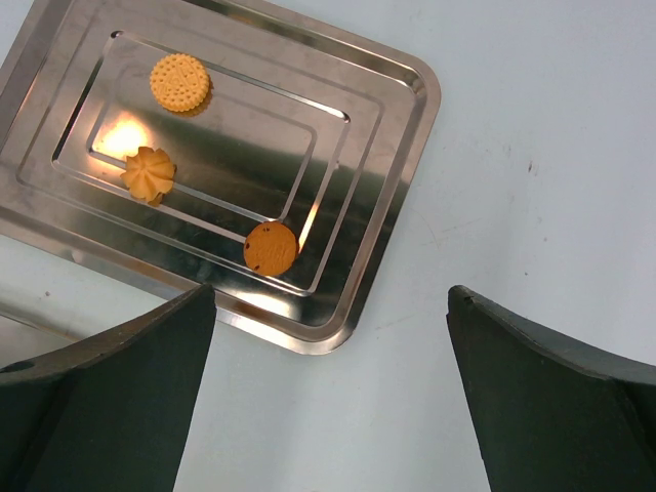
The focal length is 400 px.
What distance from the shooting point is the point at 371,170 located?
0.330m

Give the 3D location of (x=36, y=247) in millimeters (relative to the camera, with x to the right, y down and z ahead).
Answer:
(-240, -1, 321)

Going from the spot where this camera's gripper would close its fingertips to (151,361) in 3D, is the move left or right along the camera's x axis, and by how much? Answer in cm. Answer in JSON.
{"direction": "left", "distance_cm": 4.3}

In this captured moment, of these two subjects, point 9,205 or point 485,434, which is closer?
point 485,434

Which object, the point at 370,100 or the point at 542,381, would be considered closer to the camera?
the point at 542,381

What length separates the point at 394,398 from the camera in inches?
12.31

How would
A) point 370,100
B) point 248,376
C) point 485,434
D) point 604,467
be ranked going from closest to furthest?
point 604,467, point 485,434, point 248,376, point 370,100

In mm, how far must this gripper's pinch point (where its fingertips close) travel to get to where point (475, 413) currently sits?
62

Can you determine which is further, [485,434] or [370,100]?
[370,100]

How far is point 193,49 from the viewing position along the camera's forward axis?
33.9 centimetres

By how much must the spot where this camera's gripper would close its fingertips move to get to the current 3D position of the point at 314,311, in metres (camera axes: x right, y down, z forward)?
(-0.013, 0.033, 0.169)

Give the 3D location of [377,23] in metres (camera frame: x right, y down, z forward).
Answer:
(0.039, -0.195, 0.344)

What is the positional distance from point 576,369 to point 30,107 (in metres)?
0.420

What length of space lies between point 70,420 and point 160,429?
39 mm

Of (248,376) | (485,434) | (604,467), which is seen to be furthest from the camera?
(248,376)

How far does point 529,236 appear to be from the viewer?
12.86 inches

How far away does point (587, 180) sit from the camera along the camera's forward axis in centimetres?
33.2

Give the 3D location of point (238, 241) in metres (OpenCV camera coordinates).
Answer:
(-0.076, -0.006, 0.323)

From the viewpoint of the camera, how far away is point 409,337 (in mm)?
317

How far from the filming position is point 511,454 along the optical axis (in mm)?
97

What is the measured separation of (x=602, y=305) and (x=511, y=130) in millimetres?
161

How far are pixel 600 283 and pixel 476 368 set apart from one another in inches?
10.51

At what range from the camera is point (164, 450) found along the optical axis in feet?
0.347

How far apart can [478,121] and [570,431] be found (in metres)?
0.309

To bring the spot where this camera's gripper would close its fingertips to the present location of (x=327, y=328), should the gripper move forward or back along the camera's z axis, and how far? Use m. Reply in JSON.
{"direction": "forward", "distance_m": 0.164}

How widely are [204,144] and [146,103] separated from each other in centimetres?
6.2

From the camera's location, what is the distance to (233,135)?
0.332 metres
